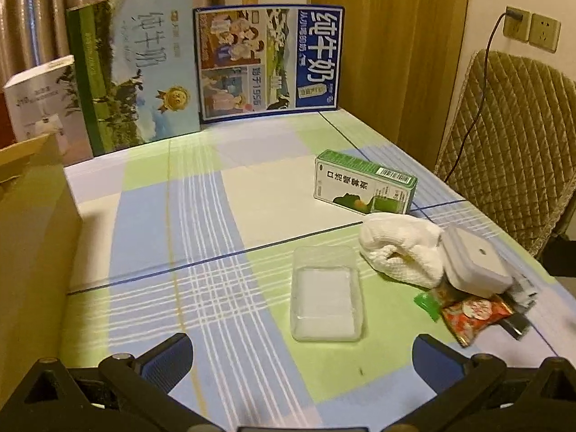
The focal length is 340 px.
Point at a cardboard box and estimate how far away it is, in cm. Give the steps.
Location: (358, 185)
Edge pixels: (315, 172), (412, 200)
Size in the image = √((412 - 315)² + (200 - 172)²) = 101 px
Actual size ≈ 11.7 cm
Depth = focal length × actual size / size in the image = 340 × 11.7 / 101 = 39.4 cm
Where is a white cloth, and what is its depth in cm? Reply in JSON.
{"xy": [401, 246], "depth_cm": 29.4}
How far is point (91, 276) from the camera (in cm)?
30.3
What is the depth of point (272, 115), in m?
0.631
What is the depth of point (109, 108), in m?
0.459
